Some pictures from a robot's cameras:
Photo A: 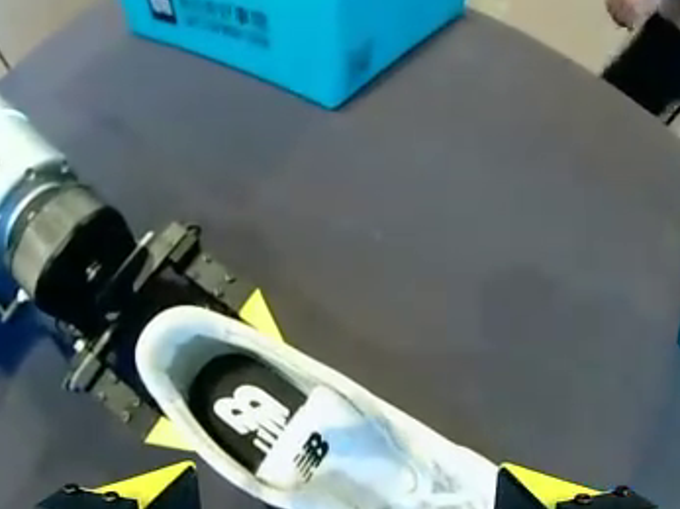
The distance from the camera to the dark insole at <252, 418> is 0.227 meters.
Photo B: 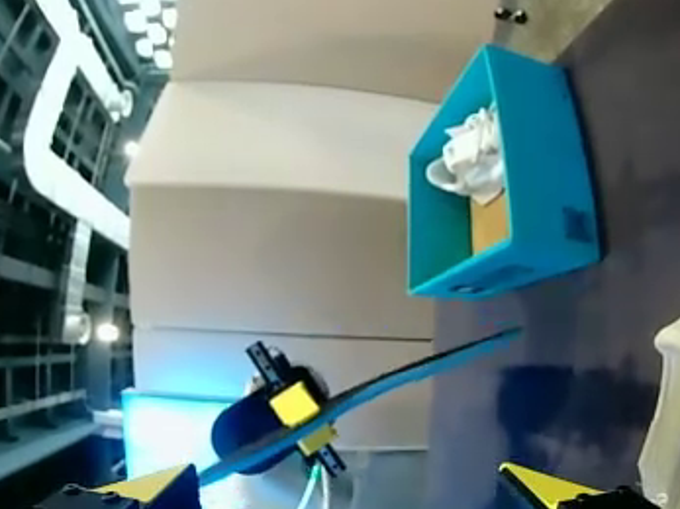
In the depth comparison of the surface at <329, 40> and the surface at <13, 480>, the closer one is the surface at <329, 40>.
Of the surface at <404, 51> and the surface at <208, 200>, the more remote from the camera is the surface at <404, 51>.
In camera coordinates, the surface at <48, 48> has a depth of 3.680 meters.
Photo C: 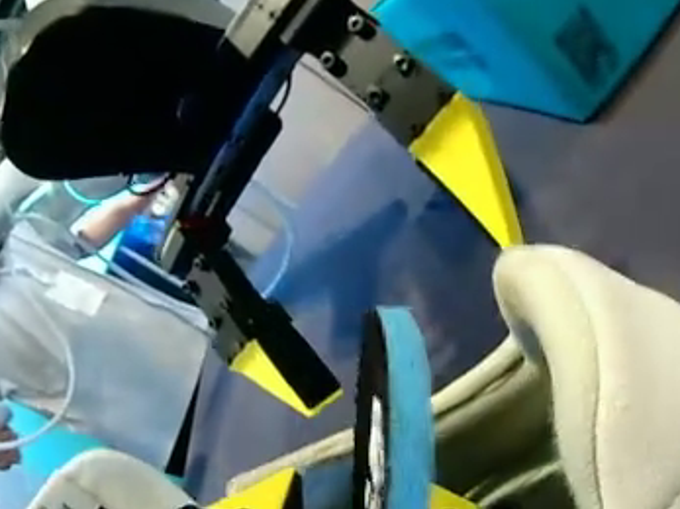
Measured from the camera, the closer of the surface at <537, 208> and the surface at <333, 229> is the surface at <537, 208>.
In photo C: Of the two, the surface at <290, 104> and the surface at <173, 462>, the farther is the surface at <290, 104>.
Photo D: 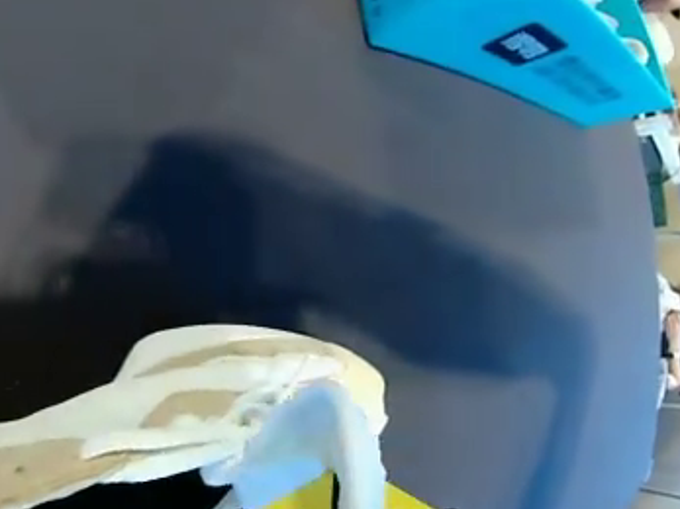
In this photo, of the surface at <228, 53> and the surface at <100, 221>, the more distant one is the surface at <228, 53>.
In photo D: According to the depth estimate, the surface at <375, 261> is 0.264 meters from the camera.
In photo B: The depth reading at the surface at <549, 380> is 0.513 meters.
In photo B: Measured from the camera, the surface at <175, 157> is 1.729 meters away.
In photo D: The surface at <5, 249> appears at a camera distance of 0.152 meters.
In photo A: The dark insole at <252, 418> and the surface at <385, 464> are 0.095 meters apart.
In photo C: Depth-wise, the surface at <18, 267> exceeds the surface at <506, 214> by 0.586 meters.
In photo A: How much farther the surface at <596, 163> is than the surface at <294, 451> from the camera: 0.222 meters.
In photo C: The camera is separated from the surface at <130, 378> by 0.731 meters.
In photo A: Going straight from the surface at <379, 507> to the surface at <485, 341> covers 0.166 meters.
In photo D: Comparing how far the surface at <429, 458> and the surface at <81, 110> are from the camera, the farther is the surface at <429, 458>.
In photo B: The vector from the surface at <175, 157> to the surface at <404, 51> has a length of 1.328 meters.
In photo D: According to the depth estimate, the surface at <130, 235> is 0.188 meters from the camera.
